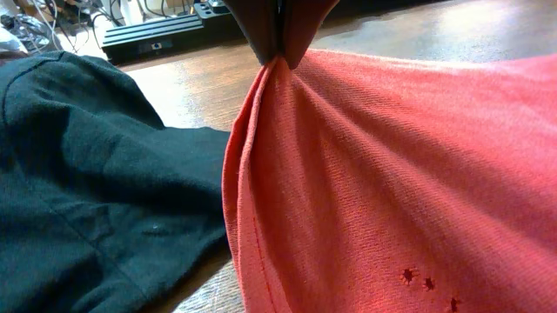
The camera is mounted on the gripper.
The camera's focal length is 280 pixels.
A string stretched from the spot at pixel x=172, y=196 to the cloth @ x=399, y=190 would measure 4 inches.
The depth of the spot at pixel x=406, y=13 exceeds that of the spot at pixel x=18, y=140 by 8 inches.
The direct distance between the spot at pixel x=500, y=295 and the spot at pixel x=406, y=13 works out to 13 inches.
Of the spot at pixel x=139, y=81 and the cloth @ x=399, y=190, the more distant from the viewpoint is the spot at pixel x=139, y=81.
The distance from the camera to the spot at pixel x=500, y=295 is 4 inches.
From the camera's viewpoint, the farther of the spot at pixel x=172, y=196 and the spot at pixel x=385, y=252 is the spot at pixel x=172, y=196.
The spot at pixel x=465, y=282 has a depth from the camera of 4 inches.
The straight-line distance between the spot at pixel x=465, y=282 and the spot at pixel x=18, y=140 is 7 inches.
